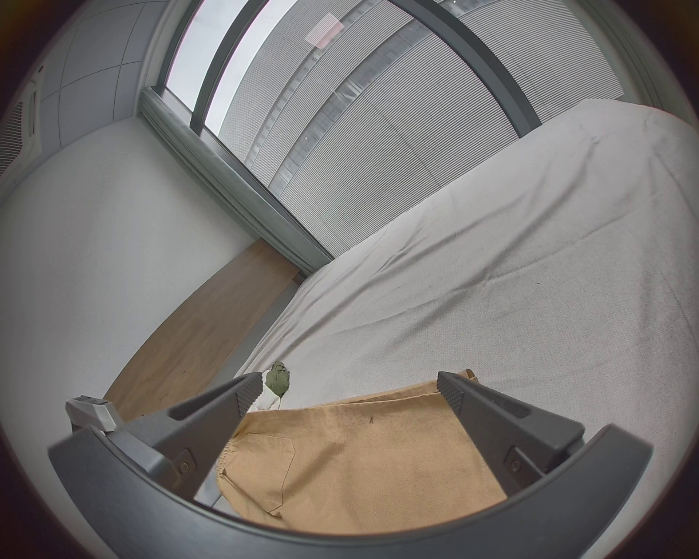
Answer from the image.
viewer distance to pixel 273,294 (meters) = 1.199
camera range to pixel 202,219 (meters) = 1.087
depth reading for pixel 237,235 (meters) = 1.244
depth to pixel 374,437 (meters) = 0.180
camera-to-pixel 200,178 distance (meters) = 1.079
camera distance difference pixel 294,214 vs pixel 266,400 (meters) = 0.882
